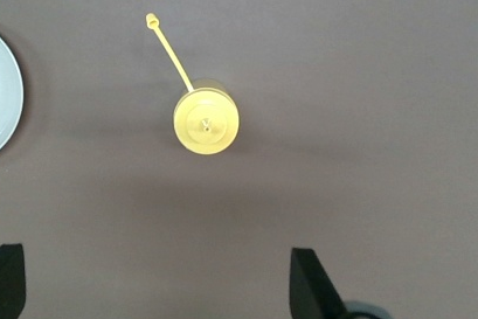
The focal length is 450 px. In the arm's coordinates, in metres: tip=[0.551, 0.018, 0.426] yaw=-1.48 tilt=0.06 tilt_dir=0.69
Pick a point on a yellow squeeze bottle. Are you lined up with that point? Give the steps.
Yellow squeeze bottle: at (206, 118)
Going straight down, the gripper lands at: (186, 138)
Gap right in the image: about 0.020 m
Gap up in the image: about 0.019 m
Image right, in the arm's axes = (cos(yaw), sin(yaw)) = (cos(-1.48), sin(-1.48)) = (0.091, -0.996)
Image up, in the arm's axes = (-sin(yaw), cos(yaw)) = (0.996, 0.091)
Move = gap right * image right + gap up * image up = 0.020 * (0.091, -0.996) + 0.019 * (0.996, 0.091) = (0.021, -0.018) m
Target = tip + move = (0.551, 0.018) + (0.021, -0.018) = (0.572, 0.000) m
Length of the move = sqrt(0.021^2 + (-0.018)^2) = 0.028 m
Lined up (within 0.02 m)? 0.028 >= 0.02, so no
